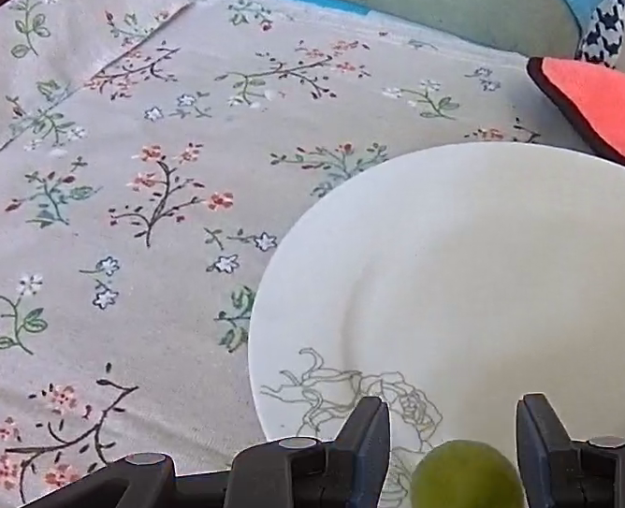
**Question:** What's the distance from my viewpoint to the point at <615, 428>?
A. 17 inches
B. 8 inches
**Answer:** B

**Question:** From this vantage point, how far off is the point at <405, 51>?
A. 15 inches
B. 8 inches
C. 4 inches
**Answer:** A

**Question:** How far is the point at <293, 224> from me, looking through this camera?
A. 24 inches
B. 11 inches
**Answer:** B

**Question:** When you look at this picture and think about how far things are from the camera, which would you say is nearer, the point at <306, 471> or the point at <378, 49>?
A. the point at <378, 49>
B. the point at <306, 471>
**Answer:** B

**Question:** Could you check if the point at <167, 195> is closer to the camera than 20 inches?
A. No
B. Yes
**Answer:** B

